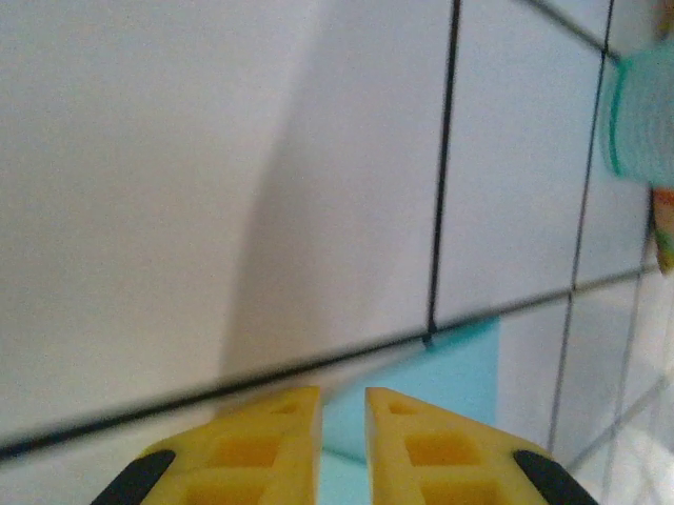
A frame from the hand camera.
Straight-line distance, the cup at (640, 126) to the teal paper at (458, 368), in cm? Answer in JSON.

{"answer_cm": 12.4}

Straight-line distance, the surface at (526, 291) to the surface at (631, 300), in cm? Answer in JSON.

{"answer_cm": 13.4}

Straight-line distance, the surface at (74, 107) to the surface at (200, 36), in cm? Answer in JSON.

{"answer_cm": 2.3}

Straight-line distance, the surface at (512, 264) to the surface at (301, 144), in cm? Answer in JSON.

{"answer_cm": 9.5}

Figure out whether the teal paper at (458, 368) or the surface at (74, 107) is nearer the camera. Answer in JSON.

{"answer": "surface at (74, 107)"}

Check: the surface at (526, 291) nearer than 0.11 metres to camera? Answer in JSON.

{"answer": false}

